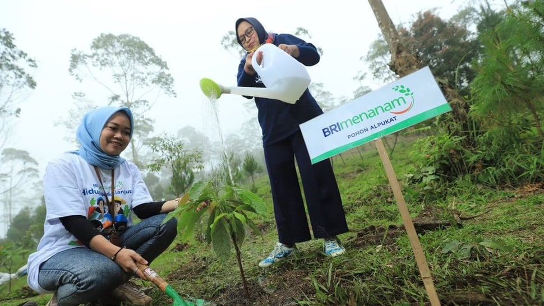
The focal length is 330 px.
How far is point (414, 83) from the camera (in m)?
1.08
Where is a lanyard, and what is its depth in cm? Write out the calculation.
Location: (105, 195)
Endpoints: (96, 166), (114, 231)
Size in pixels = sqrt((114 - 96)^2 + (231 - 166)^2) = 67 px
True size: about 35.5 cm
Distance from the camera = focal length * true size / size in pixels = 330 * 35.5 / 67 = 174.9 cm
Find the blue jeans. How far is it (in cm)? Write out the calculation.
Location: (101, 269)
Endpoints: (46, 289), (176, 226)
Size in pixels = sqrt((176 - 46)^2 + (289 - 226)^2) = 144 px
True size: about 64.3 cm
Distance from the camera = focal length * true size / size in pixels = 330 * 64.3 / 144 = 147.4 cm
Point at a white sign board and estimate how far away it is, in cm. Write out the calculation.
Location: (374, 115)
Endpoints: (305, 143), (439, 88)
Size in pixels = sqrt((439 - 305)^2 + (143 - 88)^2) = 145 px
True size: about 49.7 cm
Distance from the camera = focal length * true size / size in pixels = 330 * 49.7 / 145 = 113.1 cm
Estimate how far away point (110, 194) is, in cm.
174.4
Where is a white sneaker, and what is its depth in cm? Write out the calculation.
Location: (277, 254)
Endpoints: (258, 265), (295, 245)
Size in pixels = sqrt((295 - 258)^2 + (265 - 245)^2) = 42 px
True size: about 23.3 cm
Distance from the camera = focal length * true size / size in pixels = 330 * 23.3 / 42 = 183.1 cm
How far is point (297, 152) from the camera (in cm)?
182.5
